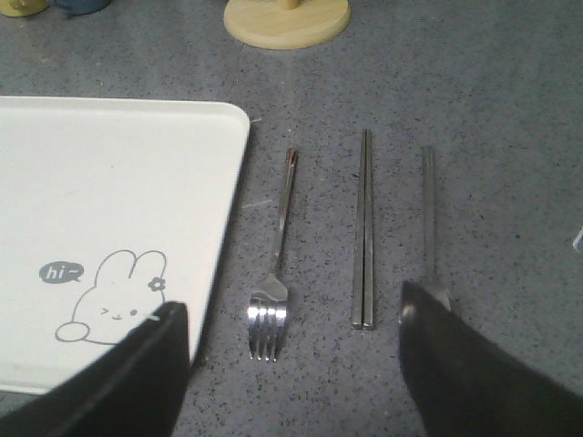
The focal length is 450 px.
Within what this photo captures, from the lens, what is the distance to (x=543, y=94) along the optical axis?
41.9 centimetres

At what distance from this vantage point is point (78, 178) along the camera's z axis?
37.7 cm

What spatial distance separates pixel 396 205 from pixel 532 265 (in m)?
0.099

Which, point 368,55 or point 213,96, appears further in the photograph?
point 368,55

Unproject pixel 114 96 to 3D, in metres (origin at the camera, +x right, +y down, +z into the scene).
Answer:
(-0.174, -0.111, 0.451)

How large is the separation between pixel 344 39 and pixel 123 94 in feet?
0.798

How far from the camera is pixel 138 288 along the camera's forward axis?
308 millimetres

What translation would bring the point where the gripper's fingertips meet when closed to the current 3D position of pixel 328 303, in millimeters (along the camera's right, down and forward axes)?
(23, 31, 179)

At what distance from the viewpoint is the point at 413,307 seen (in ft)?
0.347

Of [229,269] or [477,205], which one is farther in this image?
[477,205]

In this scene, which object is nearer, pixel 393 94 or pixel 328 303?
pixel 328 303

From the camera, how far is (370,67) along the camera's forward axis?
46.1cm

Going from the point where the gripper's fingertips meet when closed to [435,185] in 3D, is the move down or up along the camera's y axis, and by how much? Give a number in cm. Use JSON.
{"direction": "up", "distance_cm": 5.0}

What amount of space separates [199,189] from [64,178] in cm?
11.7

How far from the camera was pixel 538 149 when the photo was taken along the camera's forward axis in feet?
1.225

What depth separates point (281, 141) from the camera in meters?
0.397

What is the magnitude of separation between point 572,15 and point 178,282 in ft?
1.690

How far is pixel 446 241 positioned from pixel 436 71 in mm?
210

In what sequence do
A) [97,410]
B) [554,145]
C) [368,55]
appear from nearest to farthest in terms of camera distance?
[97,410]
[554,145]
[368,55]

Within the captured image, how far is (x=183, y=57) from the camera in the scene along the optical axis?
0.491m

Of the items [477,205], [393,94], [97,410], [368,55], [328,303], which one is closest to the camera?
[97,410]

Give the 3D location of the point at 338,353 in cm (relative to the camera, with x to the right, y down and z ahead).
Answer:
(3.0, 8.9, 27.4)

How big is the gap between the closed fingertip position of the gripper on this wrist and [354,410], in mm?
162

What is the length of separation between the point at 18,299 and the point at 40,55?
0.320 m

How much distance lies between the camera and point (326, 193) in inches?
13.99

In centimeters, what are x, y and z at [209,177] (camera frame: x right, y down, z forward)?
(-6.5, -2.5, 37.0)

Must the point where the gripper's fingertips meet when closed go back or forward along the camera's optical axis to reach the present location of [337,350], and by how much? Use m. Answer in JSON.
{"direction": "forward", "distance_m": 0.158}
